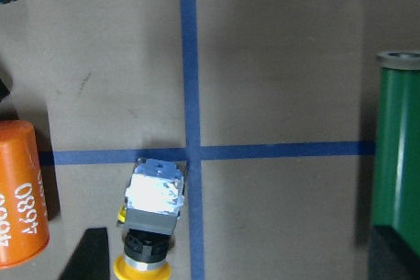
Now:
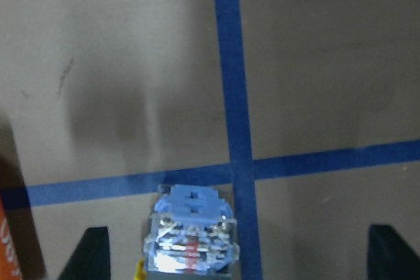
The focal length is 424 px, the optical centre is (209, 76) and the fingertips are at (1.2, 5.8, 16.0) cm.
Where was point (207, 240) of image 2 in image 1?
[165, 192]
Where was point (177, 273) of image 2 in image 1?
[144, 210]
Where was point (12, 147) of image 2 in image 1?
[47, 125]
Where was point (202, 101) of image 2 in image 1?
[170, 106]
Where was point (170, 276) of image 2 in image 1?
[140, 212]
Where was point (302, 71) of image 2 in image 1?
[235, 92]
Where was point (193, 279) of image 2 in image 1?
[154, 215]
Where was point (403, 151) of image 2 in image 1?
[298, 149]
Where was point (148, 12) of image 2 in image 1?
[139, 47]
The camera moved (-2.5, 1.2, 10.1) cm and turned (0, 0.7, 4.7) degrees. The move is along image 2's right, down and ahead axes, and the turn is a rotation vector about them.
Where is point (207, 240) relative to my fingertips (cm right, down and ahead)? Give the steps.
Match in image 1: (165, 192)
Lens distortion: small
With the camera's turn undone = (165, 192) rotated by (0, -0.7, -4.7) degrees = (169, 196)
Parallax in y = 196 - 240 = -44 px
Pixels from centre = 196 - 76 = 120 px
Depth = (focal length · move down - pixels from centre · move ahead) / parallax = (424 · 1.2 - 120 · 10.1) / (-44) = (508.8 - 1212) / (-44) = -703.2 / (-44) = 16.0 cm
Right of the camera = (x - centre x) · depth / focal length = (207 - 209) · 16.0 / 424 = -0.1 cm
Down from the camera = (y - centre y) · depth / focal length = (240 - 76) · 16.0 / 424 = 6.2 cm
From the fingertips = (right, down, depth) - fingertips = (-0.1, 6.2, 16.0) - (1.2, 5.8, 16.0) = (-1.3, 0.4, 0.0) cm
Is that point where the fingertips would close? yes
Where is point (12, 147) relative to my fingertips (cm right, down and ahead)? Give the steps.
Match in image 1: (47, 125)
Lens distortion: small
With the camera's turn undone = (47, 125) rotated by (0, -0.7, -4.7) degrees = (46, 139)
Parallax in x = 46 - 12 = 34 px
Pixels from centre = 46 - 209 = -163 px
Depth = (focal length · move right - pixels from centre · move ahead) / parallax = (424 · (-2.5) - (-163) · 10.1) / 34 = (-1060 - (-1646.3)) / 34 = 586.3 / 34 = 17.2 cm
Right of the camera = (x - centre x) · depth / focal length = (12 - 209) · 17.2 / 424 = -8.0 cm
Down from the camera = (y - centre y) · depth / focal length = (147 - 76) · 17.2 / 424 = 2.9 cm
From the fingertips = (right, down, depth) - fingertips = (-8.0, 2.9, 17.2) - (1.2, 5.8, 16.0) = (-9.2, -2.9, 1.2) cm
Is that point where the fingertips would close? no
